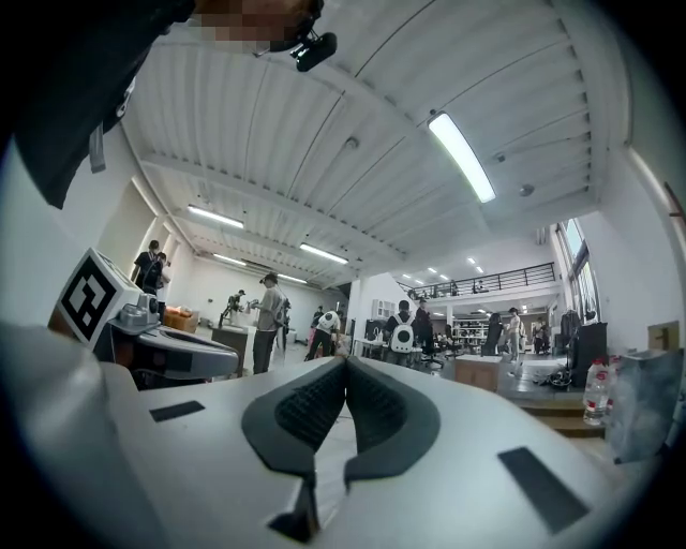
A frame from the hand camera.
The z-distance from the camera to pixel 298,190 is 7 feet.
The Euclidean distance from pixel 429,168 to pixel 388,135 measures 2 feet.
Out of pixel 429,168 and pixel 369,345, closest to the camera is pixel 429,168.
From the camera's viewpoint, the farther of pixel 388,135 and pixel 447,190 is pixel 447,190.
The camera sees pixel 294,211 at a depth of 8 feet.
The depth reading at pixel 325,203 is 8 feet.
